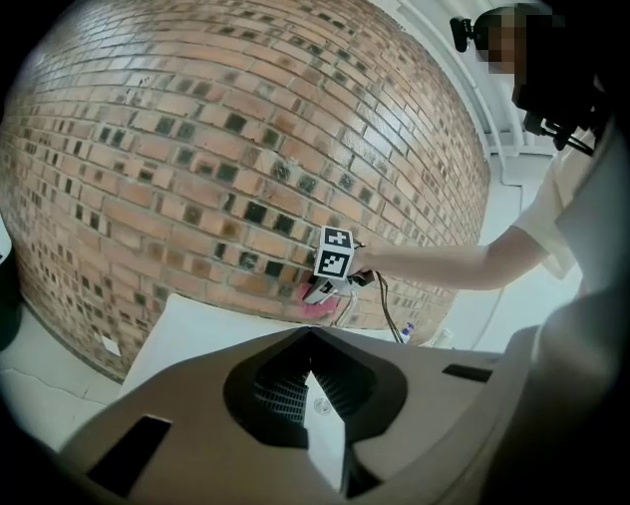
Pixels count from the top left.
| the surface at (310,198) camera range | 38 centimeters |
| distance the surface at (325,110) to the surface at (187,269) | 57 centimeters |
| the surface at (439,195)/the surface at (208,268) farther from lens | the surface at (439,195) |
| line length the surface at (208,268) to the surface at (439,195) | 96 centimeters |
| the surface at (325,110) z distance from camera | 32 centimeters |
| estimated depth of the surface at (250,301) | 41 centimeters |
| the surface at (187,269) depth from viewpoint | 32 centimeters |
